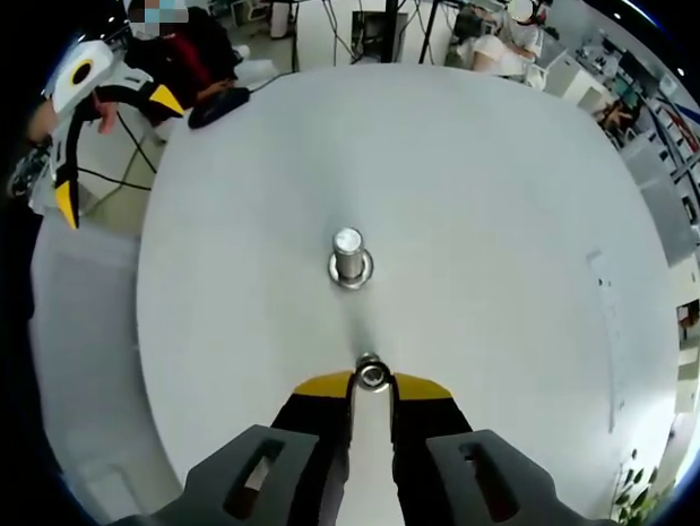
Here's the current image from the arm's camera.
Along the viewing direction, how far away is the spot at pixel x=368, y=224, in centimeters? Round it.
22 cm

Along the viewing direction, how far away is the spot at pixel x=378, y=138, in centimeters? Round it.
26 cm

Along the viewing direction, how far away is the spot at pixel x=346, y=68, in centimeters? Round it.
32 cm

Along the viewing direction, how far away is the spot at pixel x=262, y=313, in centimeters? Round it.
19 cm

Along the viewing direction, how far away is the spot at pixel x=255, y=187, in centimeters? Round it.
24 cm

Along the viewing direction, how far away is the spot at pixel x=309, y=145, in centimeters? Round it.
26 cm

